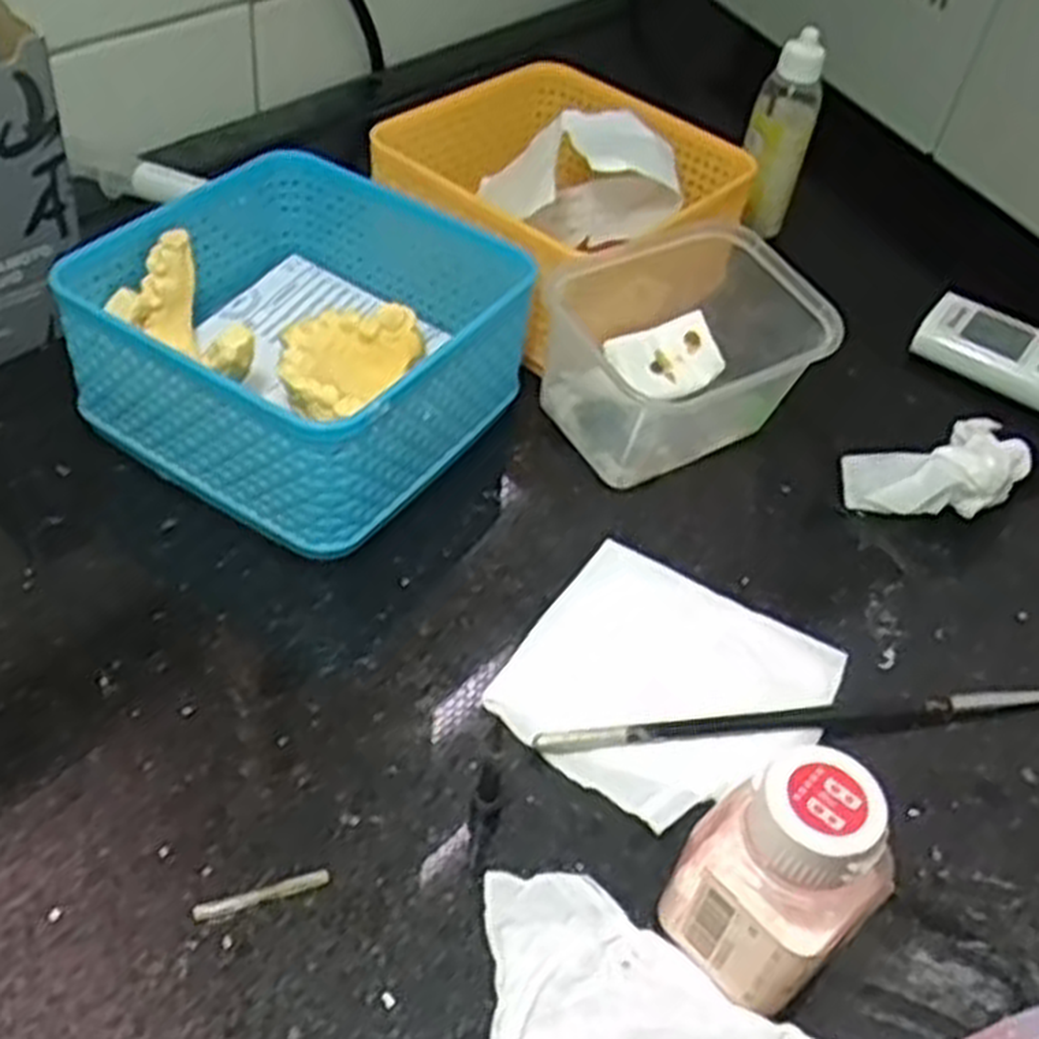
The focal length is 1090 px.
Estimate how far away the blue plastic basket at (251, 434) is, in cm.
41.5
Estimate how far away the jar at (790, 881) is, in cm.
27.3
